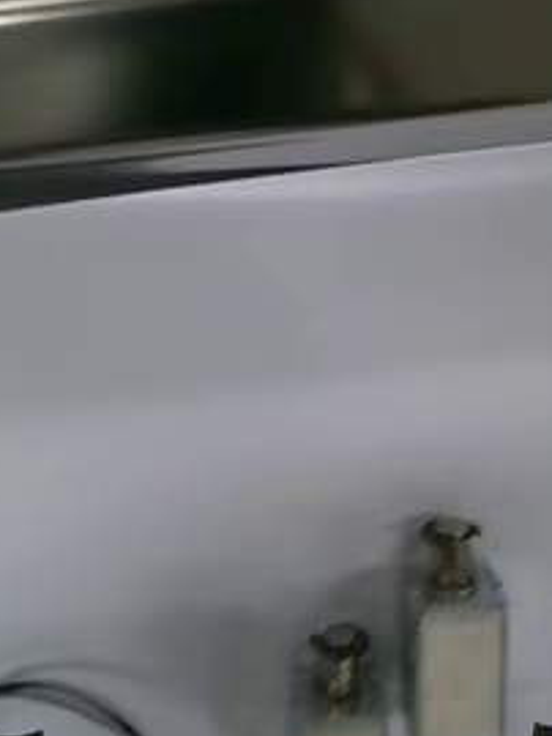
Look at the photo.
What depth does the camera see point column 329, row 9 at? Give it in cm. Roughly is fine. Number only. 7
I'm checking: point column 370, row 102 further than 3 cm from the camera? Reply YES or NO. YES
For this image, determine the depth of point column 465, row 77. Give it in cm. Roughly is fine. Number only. 8
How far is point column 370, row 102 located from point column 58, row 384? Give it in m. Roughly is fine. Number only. 0.05
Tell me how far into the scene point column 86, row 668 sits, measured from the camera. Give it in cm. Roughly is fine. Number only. 13
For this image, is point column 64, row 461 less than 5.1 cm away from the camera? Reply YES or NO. NO
